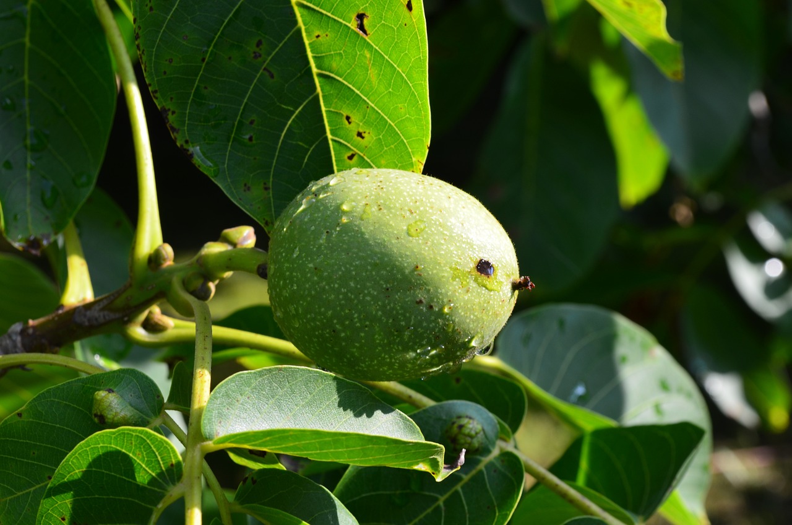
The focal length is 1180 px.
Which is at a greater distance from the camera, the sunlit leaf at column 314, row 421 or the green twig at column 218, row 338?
the green twig
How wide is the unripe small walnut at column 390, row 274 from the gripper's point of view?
38 millimeters
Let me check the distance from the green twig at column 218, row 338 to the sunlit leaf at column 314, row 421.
52 millimeters
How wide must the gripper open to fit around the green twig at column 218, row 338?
3 millimeters
